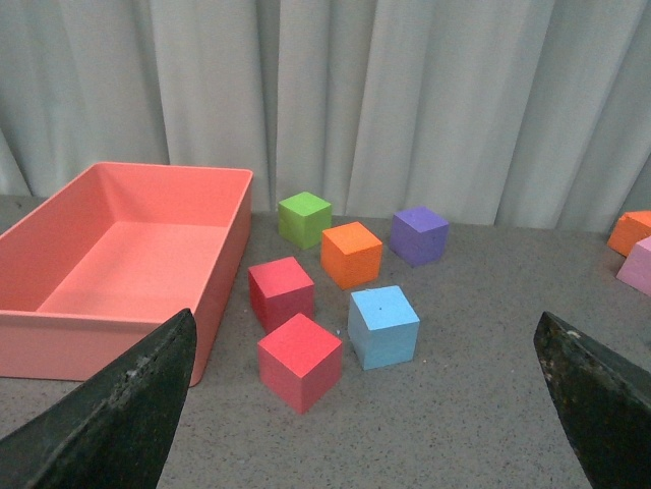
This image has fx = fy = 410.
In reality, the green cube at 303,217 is 8 cm wide.
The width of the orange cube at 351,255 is 9 cm.
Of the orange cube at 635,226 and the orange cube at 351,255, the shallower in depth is the orange cube at 351,255.
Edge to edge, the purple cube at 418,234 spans 8 cm.
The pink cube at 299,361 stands 6 cm high.
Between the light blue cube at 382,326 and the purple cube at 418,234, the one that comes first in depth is the light blue cube.
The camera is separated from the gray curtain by 64 cm.
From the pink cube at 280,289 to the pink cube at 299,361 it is 10 cm.
